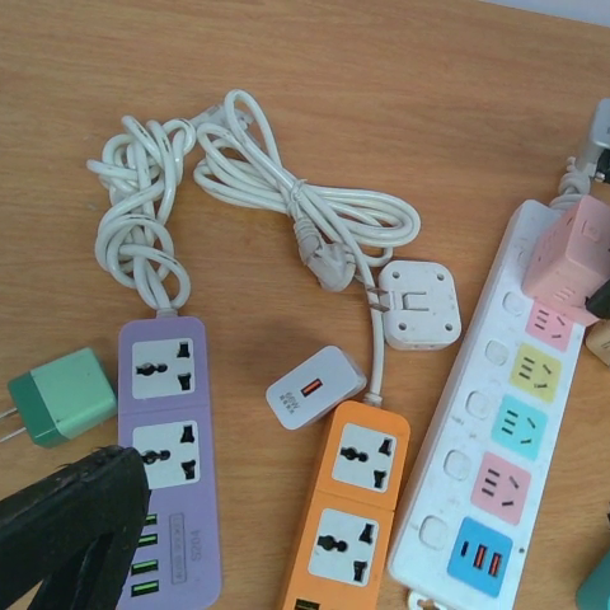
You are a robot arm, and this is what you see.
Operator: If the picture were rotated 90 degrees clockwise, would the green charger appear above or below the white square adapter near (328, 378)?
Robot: above
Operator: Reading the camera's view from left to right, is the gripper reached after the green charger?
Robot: yes
